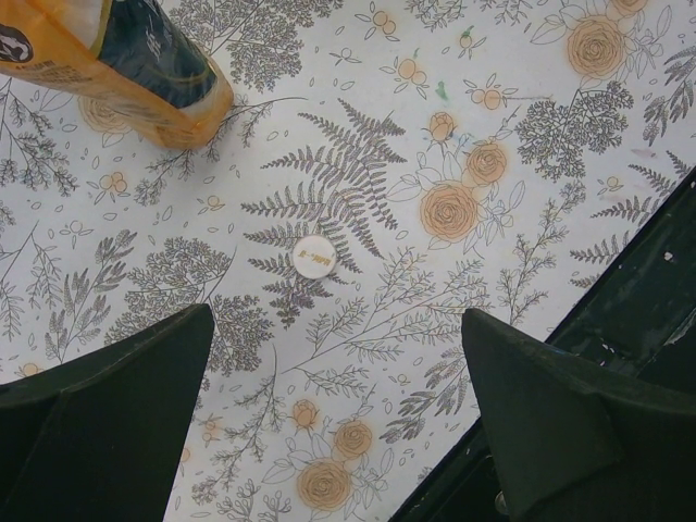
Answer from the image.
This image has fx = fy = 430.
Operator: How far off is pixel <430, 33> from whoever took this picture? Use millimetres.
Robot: 280 millimetres
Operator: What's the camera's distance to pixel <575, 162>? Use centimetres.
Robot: 29.1 centimetres
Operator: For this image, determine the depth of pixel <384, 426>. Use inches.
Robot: 12.0 inches
